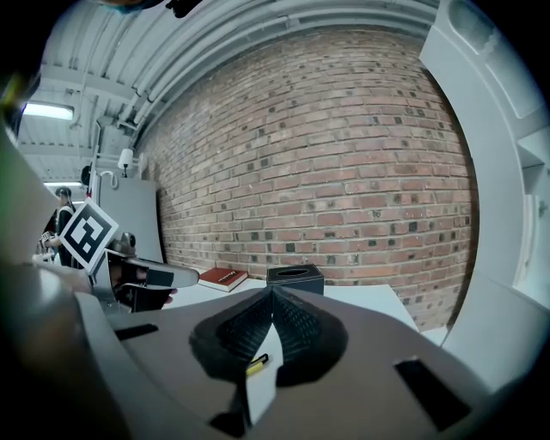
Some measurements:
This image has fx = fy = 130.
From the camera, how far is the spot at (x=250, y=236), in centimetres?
64.0cm
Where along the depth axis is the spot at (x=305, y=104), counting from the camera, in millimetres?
488mm
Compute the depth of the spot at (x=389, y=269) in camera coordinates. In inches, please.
16.4in
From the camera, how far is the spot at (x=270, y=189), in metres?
0.584m
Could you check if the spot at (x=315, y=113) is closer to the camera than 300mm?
No
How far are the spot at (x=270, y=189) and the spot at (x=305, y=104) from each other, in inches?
17.9in
